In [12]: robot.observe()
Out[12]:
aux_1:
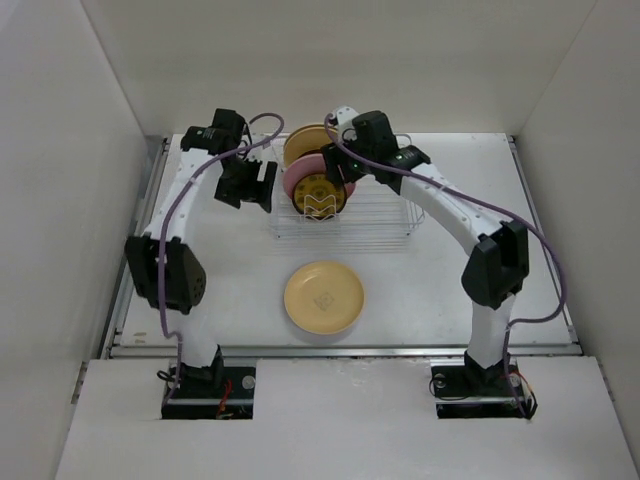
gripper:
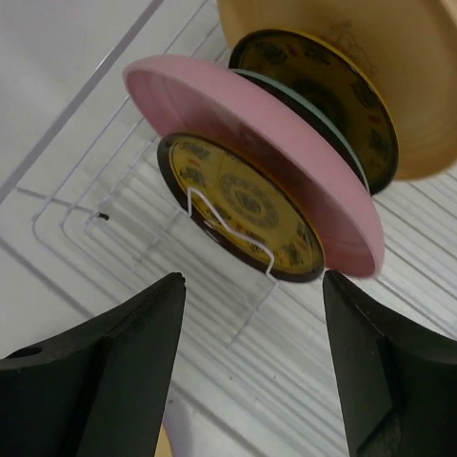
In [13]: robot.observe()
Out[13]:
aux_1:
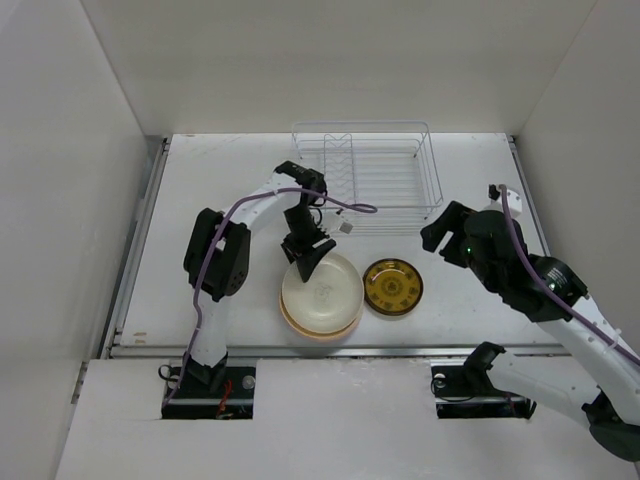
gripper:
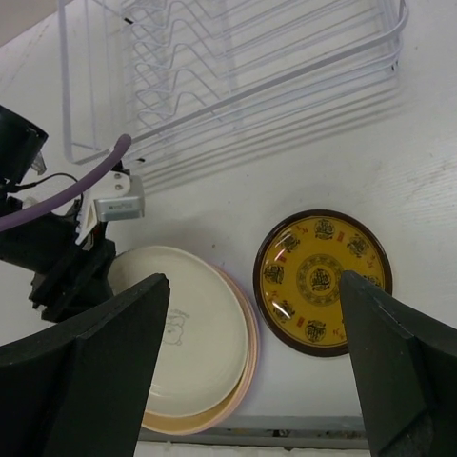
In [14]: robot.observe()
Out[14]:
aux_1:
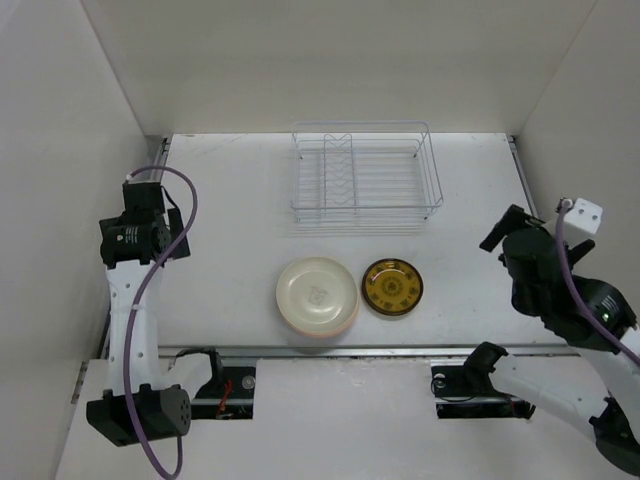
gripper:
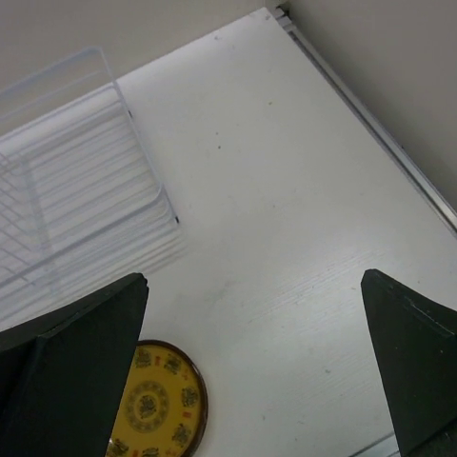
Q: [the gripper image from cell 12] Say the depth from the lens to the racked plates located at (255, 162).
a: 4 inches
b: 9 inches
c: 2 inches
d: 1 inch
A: b
